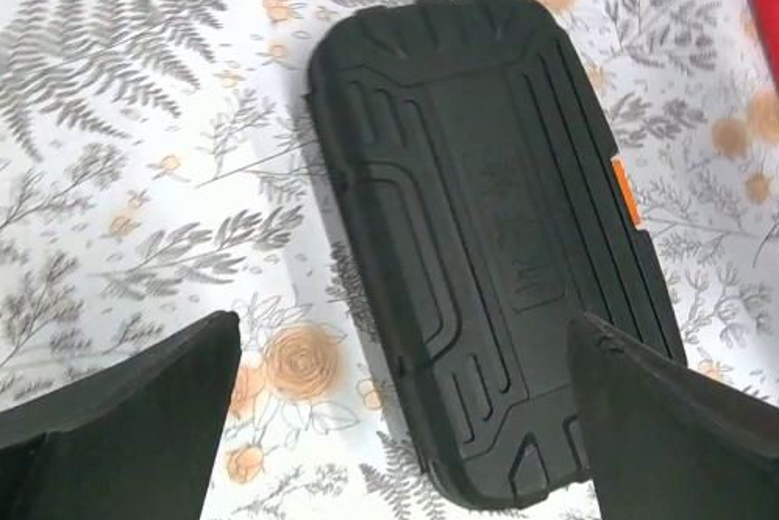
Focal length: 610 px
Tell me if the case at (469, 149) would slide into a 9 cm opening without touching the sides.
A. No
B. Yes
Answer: A. No
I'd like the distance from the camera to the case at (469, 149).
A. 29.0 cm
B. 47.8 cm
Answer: A. 29.0 cm
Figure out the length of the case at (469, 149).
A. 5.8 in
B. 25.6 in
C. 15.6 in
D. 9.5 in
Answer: D. 9.5 in
